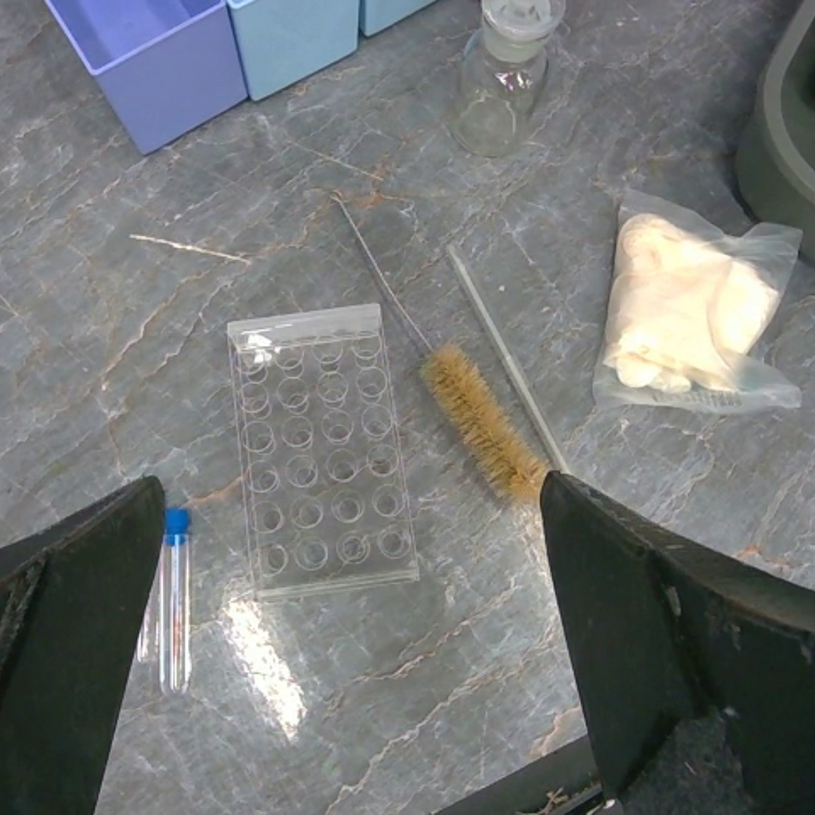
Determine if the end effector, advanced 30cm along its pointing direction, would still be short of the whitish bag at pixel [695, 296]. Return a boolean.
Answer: false
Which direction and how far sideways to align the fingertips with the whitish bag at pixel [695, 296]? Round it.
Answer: right 17cm
